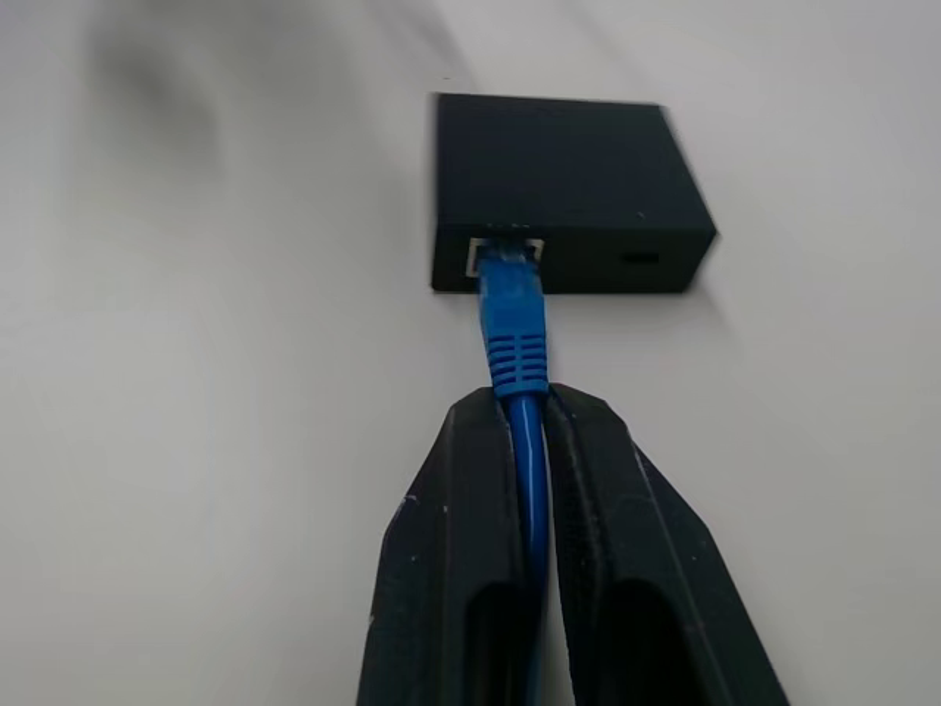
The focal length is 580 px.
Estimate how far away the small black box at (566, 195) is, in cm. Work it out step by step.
Real size ≈ 5.1 cm
Opposite edges: (437, 192), (702, 199)
Size in the image = √((702 - 437)² + (199 - 192)²) = 265 px
Distance from the camera = focal length · real size / size in the image = 580 · 5.1 / 265 = 11.2 cm
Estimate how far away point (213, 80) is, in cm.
15.9
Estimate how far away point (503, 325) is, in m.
0.098
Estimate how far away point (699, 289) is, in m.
0.128
